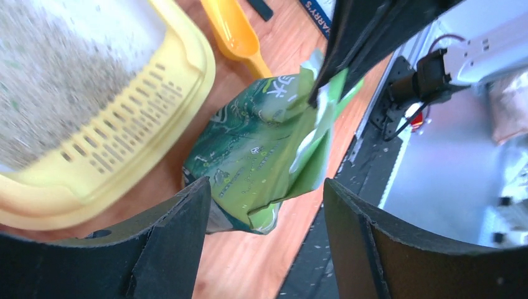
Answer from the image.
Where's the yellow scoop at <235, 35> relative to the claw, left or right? left
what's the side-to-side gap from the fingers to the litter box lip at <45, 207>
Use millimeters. left: 194
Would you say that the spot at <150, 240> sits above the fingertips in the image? no
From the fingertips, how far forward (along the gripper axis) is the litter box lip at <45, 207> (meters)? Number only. 0.028
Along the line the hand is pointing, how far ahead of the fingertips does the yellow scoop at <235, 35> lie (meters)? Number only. 0.312
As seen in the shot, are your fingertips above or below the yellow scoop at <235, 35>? below
